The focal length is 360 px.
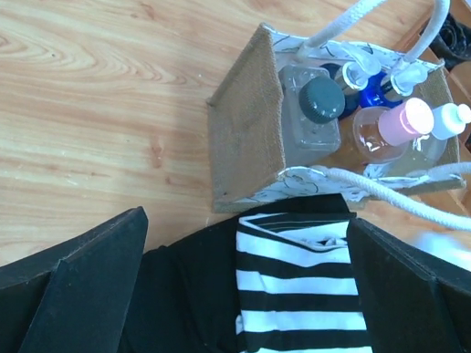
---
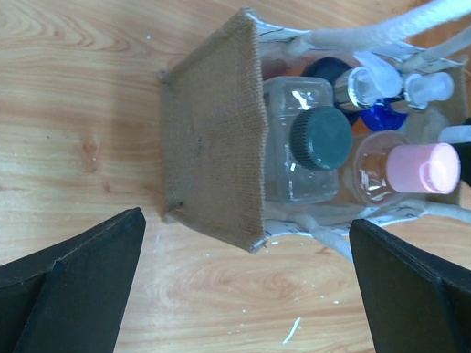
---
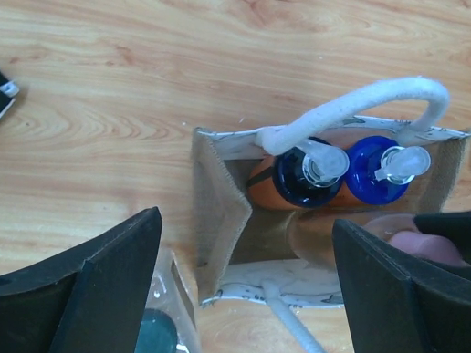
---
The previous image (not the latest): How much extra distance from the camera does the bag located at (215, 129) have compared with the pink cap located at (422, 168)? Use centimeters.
5.0 centimetres
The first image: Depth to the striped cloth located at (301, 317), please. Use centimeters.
37.5 centimetres
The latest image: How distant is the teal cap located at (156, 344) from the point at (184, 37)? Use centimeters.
32.5 centimetres
